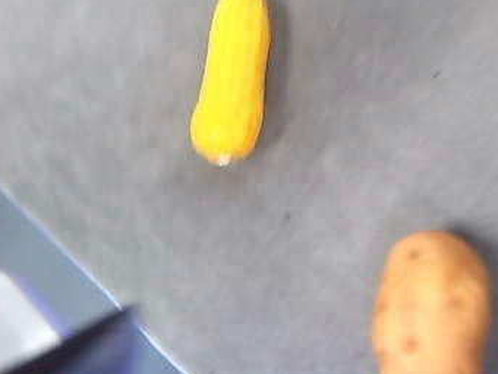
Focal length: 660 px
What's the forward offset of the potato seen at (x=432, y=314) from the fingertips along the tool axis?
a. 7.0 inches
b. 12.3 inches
a
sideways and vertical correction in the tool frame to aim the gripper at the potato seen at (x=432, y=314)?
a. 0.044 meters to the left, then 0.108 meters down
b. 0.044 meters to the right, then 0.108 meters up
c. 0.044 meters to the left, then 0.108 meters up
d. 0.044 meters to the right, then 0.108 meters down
d
